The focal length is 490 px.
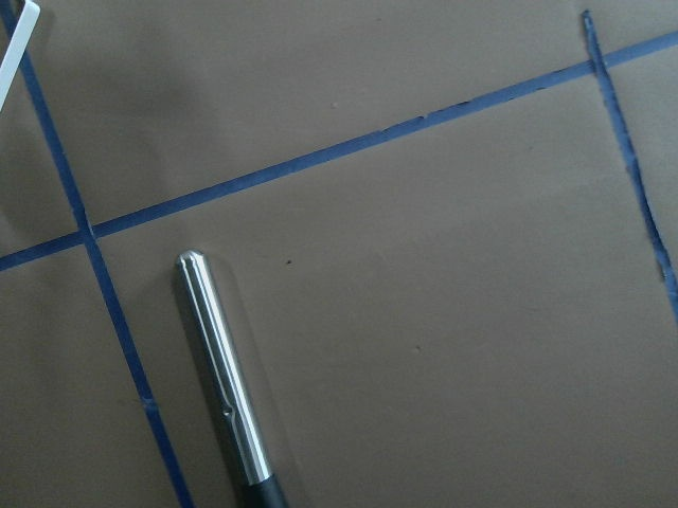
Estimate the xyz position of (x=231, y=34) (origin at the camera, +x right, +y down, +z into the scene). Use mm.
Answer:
(-79, -164, 362)

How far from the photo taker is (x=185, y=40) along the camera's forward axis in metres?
0.362

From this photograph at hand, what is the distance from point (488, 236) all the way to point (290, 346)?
16.9 cm

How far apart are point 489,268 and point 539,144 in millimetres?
98

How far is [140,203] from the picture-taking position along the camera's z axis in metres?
0.367

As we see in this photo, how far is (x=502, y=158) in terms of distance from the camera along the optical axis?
0.363m

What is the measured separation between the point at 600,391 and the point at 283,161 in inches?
11.49

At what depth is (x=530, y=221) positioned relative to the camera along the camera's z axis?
0.364 metres

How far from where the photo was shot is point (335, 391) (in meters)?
0.370

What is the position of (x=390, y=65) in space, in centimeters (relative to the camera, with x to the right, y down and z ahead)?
(3.7, -14.1, 36.1)

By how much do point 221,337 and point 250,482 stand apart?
106mm

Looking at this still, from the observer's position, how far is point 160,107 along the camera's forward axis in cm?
36.4

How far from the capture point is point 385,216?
1.199 feet

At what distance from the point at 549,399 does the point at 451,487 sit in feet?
0.324

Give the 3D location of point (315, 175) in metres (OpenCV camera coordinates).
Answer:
(-0.018, -0.061, 0.365)

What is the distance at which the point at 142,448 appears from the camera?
1.223 ft

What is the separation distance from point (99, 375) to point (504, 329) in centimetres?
30.6

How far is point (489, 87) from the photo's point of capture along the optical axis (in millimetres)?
361
